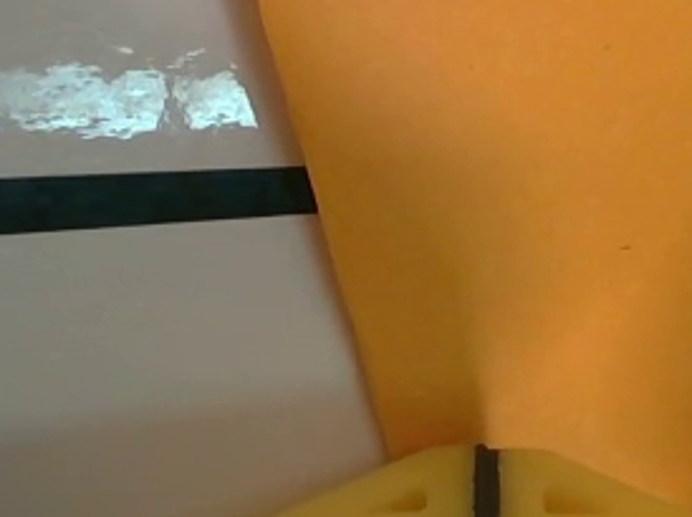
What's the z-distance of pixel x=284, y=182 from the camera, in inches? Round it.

3

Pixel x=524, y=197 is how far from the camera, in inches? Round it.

4

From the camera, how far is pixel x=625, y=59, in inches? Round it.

4

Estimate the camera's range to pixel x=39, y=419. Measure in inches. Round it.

3

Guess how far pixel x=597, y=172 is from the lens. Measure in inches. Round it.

4

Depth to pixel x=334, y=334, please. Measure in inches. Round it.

3

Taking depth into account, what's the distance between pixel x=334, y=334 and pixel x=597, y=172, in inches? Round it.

1

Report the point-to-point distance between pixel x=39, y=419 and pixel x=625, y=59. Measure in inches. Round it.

2

